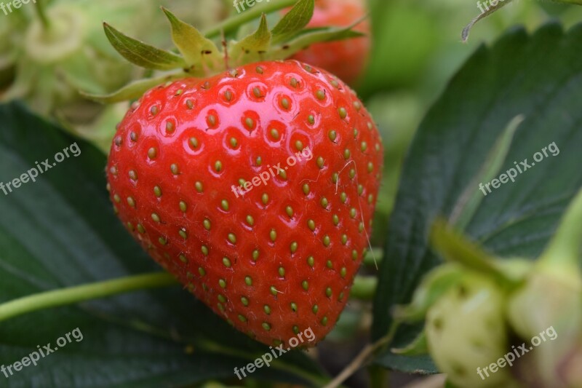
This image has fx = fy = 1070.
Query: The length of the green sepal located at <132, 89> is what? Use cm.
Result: 1.4
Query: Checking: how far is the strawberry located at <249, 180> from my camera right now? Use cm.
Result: 13.0
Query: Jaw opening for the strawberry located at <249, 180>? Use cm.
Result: 3.2
